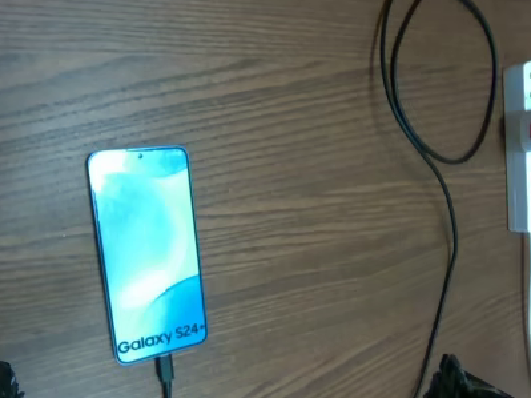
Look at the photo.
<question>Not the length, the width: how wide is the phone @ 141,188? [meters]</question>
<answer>Close to 0.07 m.</answer>
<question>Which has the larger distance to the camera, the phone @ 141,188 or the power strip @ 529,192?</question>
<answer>The power strip, I'd say.</answer>
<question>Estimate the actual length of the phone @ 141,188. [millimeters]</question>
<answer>My estimate is 156 mm.</answer>
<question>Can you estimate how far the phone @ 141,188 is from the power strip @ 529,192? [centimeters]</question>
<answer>Best guess: 48 cm.</answer>
